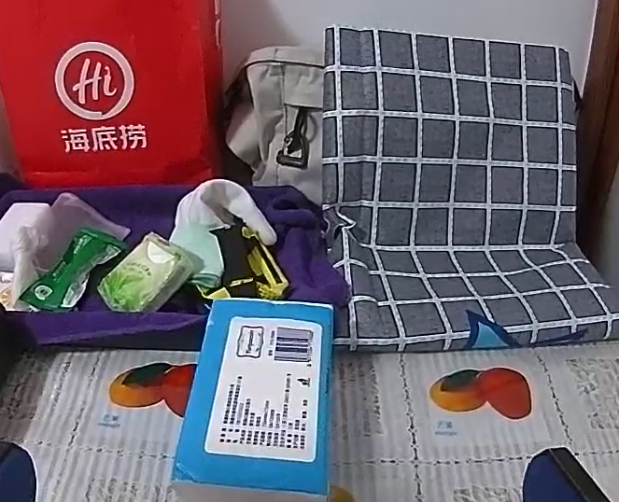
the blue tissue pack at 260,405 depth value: 341 mm
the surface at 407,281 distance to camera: 509 mm
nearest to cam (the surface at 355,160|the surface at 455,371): the surface at 455,371
